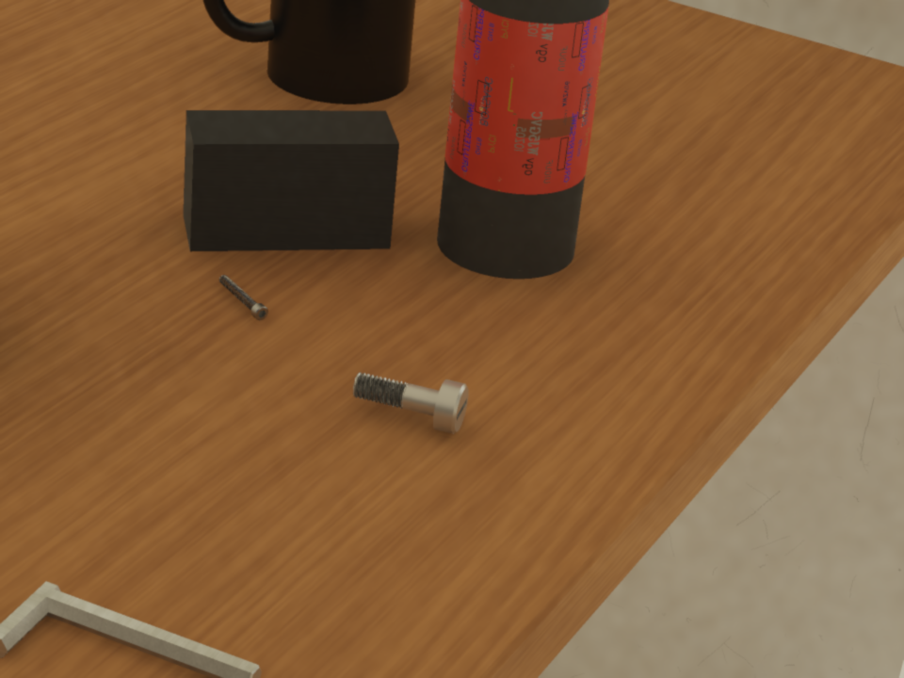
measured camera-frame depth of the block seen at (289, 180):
86 centimetres
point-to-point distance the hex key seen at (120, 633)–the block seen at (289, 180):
27 centimetres
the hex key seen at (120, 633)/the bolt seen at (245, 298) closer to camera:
The hex key
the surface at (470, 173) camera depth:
86 centimetres
